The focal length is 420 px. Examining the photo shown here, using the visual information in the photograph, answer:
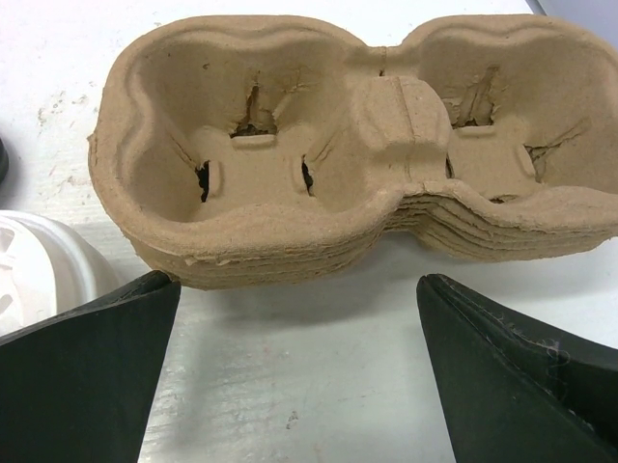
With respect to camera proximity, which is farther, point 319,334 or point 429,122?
point 319,334

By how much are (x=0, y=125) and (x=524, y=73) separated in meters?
0.268

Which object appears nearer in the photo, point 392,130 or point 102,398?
point 102,398

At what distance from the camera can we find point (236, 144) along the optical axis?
0.179 metres

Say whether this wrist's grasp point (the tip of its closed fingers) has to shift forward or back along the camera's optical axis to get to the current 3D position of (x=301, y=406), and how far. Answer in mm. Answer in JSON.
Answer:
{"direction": "forward", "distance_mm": 22}

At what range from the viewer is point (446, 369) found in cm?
12.4

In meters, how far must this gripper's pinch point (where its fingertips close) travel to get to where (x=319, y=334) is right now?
0.047

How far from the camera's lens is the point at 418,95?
143 mm

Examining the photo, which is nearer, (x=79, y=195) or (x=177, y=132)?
(x=177, y=132)

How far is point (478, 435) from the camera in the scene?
0.102 metres

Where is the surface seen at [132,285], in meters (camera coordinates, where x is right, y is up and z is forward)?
(-0.053, -0.016, 0.125)

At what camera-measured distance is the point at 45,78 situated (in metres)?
0.244

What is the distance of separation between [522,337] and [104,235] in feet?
0.600

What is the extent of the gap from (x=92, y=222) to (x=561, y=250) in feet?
0.678

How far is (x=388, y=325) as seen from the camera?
0.190m

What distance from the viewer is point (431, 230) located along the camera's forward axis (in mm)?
155

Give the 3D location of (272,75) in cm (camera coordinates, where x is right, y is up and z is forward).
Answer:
(-1.4, 6.0, 16.1)

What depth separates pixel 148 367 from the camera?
0.124 metres

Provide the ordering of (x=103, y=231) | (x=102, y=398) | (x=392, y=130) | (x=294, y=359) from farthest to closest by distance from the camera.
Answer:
(x=103, y=231) > (x=294, y=359) > (x=392, y=130) > (x=102, y=398)

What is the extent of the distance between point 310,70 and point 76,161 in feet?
0.453

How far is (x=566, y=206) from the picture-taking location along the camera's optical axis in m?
0.140

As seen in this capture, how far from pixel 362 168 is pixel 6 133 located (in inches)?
8.03

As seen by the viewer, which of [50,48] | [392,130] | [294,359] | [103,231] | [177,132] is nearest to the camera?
[392,130]

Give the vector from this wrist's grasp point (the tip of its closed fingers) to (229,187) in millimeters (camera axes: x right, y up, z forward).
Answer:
(-28, 36, 23)

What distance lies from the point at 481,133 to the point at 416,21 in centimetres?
14.3

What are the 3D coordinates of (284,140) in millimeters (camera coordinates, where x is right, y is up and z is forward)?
(-11, 40, 182)

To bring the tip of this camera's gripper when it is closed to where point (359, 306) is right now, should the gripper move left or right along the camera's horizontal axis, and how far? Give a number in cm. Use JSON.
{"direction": "right", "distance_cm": 2.8}
